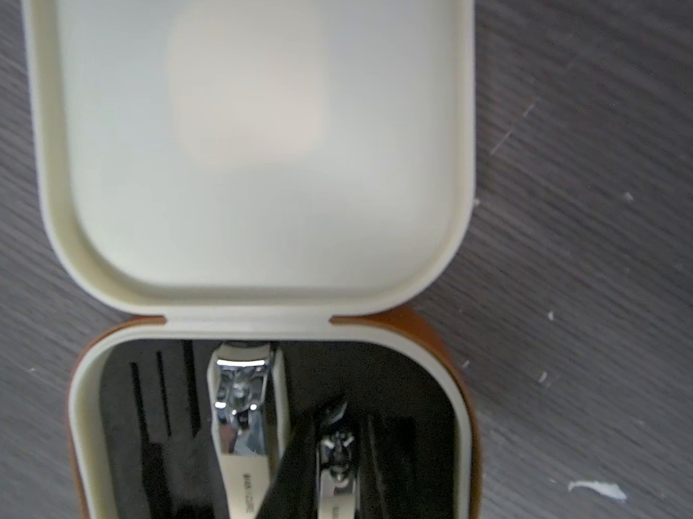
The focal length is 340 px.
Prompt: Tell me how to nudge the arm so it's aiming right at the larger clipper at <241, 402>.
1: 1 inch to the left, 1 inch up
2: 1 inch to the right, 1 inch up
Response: 1

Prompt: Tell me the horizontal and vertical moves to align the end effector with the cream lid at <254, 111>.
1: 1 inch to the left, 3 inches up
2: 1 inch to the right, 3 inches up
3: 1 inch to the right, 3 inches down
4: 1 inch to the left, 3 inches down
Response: 1

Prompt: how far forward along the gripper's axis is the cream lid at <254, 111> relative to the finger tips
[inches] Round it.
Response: 1 inch

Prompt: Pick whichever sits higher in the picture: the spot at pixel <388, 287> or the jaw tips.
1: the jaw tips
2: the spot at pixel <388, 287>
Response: 2

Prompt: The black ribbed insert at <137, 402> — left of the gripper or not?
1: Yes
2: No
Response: 1

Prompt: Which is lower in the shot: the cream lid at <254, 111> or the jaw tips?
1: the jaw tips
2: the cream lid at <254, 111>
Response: 1

